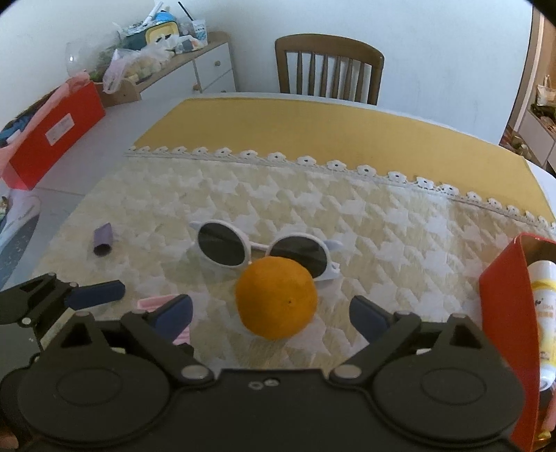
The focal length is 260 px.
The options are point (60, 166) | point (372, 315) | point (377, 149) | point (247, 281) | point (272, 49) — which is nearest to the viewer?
point (372, 315)

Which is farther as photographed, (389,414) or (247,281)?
(247,281)

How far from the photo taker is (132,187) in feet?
0.955

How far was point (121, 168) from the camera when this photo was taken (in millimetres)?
323

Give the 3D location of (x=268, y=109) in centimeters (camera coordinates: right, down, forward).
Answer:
(-0.5, -20.3, 37.5)

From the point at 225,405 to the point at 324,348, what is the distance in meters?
0.135

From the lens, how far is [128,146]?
363 mm

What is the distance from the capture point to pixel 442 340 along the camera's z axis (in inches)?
2.50

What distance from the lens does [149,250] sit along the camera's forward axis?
229 millimetres

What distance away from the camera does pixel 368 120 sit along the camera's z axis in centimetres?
33.5

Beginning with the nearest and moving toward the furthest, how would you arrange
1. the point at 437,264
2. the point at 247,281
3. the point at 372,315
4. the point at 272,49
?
the point at 372,315, the point at 247,281, the point at 437,264, the point at 272,49

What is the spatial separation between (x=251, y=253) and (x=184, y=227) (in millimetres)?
77

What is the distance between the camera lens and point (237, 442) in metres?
0.036

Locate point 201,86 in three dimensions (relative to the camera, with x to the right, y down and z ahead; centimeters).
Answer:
(-24.7, -53.2, 77.8)

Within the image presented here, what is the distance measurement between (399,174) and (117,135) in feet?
1.563

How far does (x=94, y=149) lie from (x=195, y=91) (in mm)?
498

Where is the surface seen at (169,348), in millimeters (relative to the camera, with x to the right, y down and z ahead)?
(-29, 31, 64)

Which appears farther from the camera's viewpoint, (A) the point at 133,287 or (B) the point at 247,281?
(A) the point at 133,287

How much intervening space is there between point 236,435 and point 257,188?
0.244 meters

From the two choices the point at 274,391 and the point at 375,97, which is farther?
the point at 375,97

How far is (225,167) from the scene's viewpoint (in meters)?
0.292

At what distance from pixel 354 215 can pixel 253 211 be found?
0.096 m

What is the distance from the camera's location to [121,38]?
1.932ft
